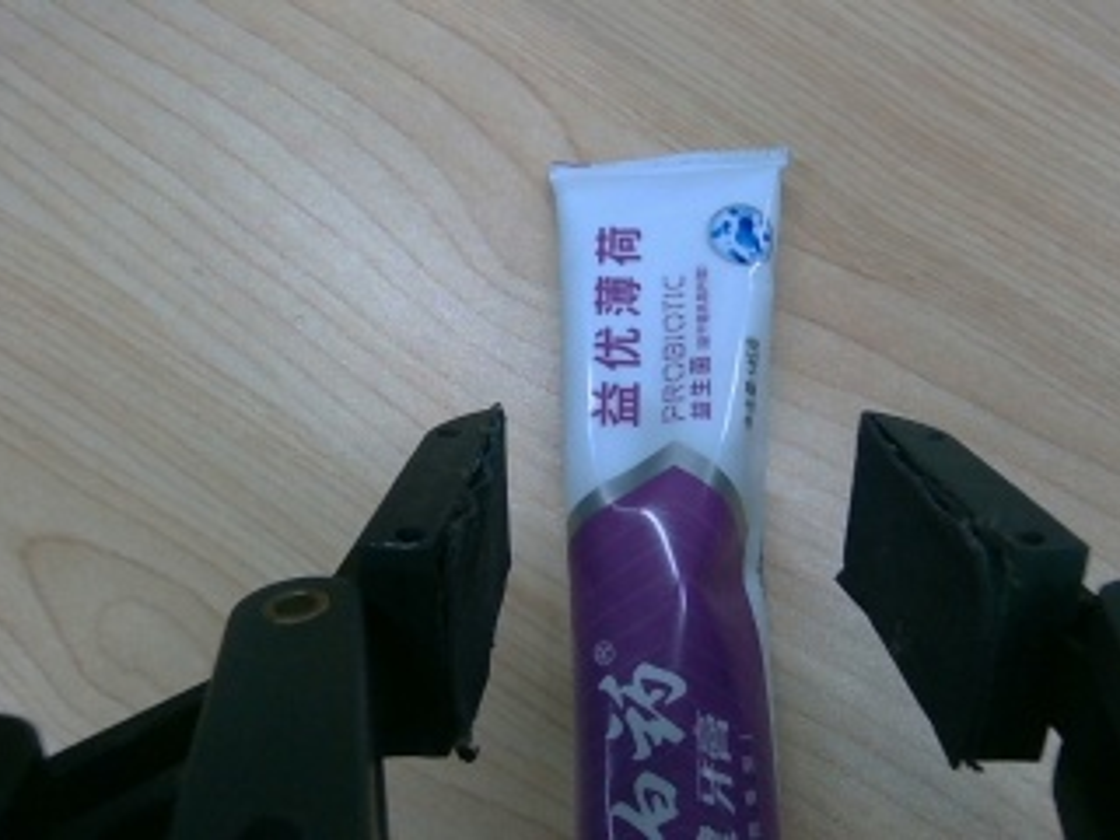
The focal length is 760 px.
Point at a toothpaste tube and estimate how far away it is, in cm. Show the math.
Pixel: (670, 218)
Edge pixels: (568, 495), (761, 495)
Size in pixels = 761 - 568 = 193 px
True size: about 3.2 cm
Distance = focal length * true size / size in pixels = 760 * 3.2 / 193 = 12.6 cm
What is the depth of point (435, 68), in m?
0.16
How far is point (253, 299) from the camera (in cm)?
14.9
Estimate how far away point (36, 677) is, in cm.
13.3
